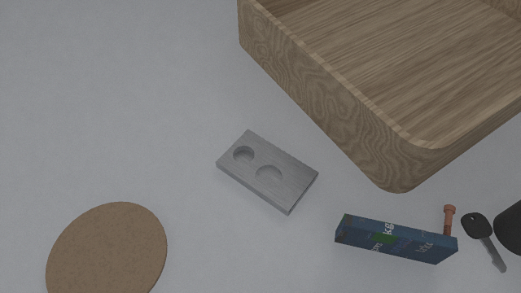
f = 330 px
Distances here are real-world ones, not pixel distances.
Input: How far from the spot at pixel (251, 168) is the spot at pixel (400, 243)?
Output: 14.2 cm
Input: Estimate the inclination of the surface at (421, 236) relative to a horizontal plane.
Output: 0 degrees
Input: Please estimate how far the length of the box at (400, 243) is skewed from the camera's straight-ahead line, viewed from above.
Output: 77 degrees
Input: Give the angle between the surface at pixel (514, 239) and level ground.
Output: 90 degrees
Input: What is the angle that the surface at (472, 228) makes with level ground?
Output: 1 degree
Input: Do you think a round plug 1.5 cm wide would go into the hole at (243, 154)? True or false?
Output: true
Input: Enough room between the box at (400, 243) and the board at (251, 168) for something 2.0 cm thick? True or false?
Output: true
